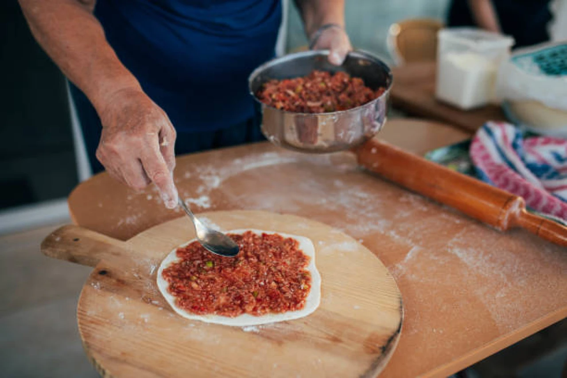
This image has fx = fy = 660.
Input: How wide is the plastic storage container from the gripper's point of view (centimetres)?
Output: 12.2cm
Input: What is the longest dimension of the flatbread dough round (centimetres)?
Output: 18.3cm
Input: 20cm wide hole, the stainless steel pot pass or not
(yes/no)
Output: Yes
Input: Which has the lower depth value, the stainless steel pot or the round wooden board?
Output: The round wooden board
